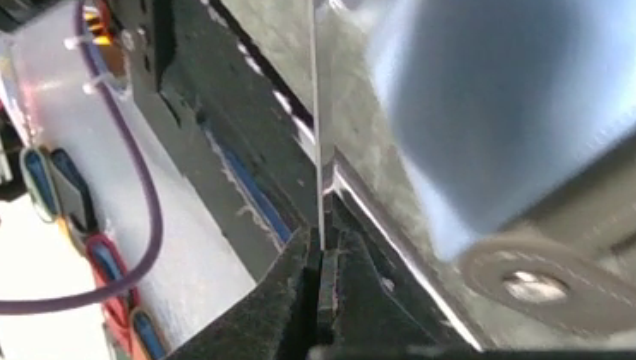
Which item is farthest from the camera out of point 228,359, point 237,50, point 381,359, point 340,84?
point 237,50

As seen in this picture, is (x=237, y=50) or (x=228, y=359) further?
(x=237, y=50)

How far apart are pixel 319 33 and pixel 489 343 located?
0.104 meters

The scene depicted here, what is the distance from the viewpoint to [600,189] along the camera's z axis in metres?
0.127

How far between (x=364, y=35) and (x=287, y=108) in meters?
0.070

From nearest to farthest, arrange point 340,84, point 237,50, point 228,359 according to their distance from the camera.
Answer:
point 228,359, point 340,84, point 237,50

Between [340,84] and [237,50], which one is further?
[237,50]

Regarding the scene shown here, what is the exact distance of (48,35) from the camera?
58.7 cm

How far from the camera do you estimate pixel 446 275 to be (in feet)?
0.702

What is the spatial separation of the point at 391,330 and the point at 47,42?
22.82 inches

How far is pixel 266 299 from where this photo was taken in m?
0.108

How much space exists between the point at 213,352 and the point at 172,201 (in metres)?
0.360

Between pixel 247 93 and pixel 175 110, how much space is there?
0.080m

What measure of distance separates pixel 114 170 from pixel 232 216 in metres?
0.246

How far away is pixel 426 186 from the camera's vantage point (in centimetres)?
16.9

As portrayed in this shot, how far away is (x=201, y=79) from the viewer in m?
0.330

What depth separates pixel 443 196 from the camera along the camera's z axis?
0.162 meters

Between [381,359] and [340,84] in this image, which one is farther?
[340,84]

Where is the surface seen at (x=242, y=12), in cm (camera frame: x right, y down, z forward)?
(-2.7, -6.1, 27.2)

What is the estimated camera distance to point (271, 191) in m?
0.304

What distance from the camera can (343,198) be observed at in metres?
0.251

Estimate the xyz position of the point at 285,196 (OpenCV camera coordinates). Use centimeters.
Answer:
(-1.2, 0.6, 29.5)

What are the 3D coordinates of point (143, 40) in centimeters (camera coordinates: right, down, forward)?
(-8.1, -6.6, 35.1)
